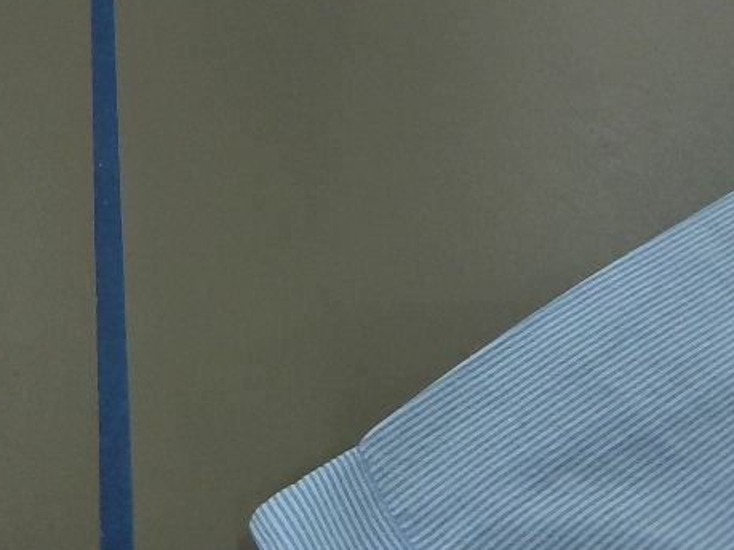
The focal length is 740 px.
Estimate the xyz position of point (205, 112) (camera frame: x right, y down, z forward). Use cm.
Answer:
(-6.8, -6.9, 31.6)

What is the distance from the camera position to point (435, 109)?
32.6 cm

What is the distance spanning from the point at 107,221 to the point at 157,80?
74mm

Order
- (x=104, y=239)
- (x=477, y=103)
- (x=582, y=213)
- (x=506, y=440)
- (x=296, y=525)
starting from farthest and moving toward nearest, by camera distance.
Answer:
(x=477, y=103) → (x=582, y=213) → (x=104, y=239) → (x=506, y=440) → (x=296, y=525)

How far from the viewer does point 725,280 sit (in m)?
0.292

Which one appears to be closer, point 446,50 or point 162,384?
point 162,384

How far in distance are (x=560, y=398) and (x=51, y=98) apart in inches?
9.39

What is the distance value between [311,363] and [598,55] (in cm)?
20.5

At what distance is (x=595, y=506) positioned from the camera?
0.241 m

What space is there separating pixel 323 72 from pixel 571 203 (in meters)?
0.123

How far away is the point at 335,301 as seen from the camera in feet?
0.904

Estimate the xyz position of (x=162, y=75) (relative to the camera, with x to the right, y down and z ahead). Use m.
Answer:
(-0.089, -0.086, 0.325)

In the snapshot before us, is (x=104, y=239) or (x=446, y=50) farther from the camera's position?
(x=446, y=50)

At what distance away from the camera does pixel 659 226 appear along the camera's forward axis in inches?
11.95

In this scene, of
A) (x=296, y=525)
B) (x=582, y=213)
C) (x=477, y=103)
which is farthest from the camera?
(x=477, y=103)

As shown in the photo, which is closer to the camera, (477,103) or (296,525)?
(296,525)

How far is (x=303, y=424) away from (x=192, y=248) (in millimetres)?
82

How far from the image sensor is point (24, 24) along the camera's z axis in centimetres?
33.5

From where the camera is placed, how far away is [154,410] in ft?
0.819

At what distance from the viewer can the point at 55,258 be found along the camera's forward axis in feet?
0.906

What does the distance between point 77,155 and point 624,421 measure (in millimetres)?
232

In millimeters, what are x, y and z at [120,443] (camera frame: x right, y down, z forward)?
(-81, 55, 243)

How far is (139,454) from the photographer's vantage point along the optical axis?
242mm
